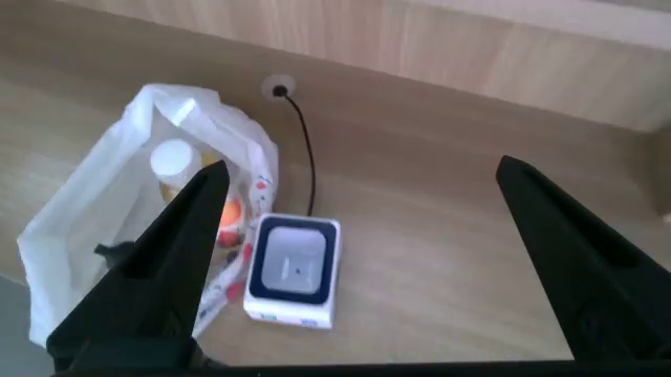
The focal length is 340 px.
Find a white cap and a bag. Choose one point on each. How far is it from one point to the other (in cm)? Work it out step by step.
White cap: at (175, 156), depth ≈ 33.8 cm
Bag: at (108, 203), depth ≈ 43.8 cm
Gap in the image plane ≈ 14.3 cm
Depth gap = 43.8 - 33.8 = 10.0 cm
Straight-line distance = √(gap in the image plane² + depth gap²) = √(14.3² + 10.0²) = 17.4 cm
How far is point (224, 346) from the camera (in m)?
0.387
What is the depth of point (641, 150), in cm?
52.8
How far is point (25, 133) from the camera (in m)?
0.520
